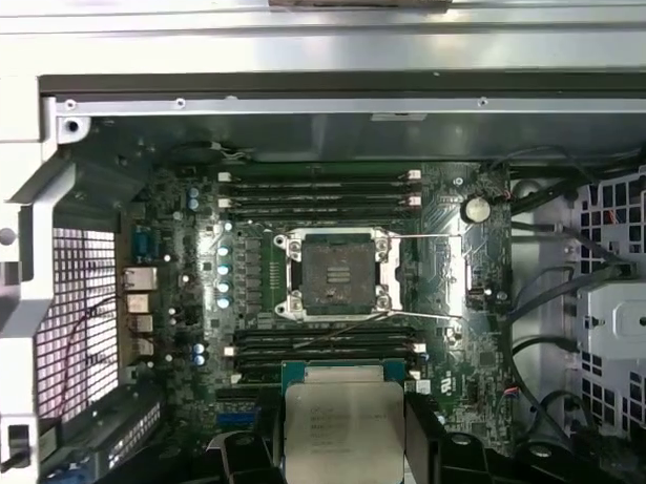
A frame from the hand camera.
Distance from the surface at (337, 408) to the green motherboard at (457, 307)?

220 millimetres.

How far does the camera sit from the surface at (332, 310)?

338 millimetres.

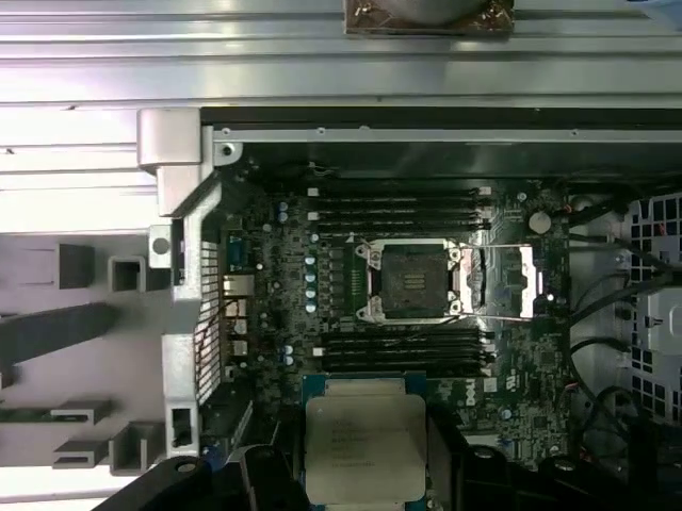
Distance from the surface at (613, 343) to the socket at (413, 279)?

200 millimetres.

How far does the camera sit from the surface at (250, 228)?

372 millimetres.

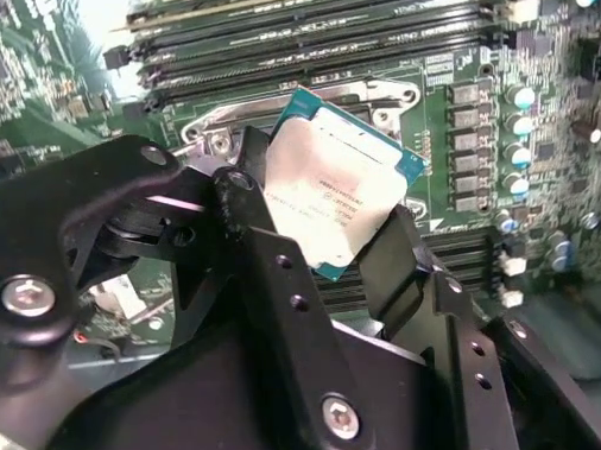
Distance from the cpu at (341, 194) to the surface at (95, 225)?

77 millimetres.

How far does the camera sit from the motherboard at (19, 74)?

192 millimetres.

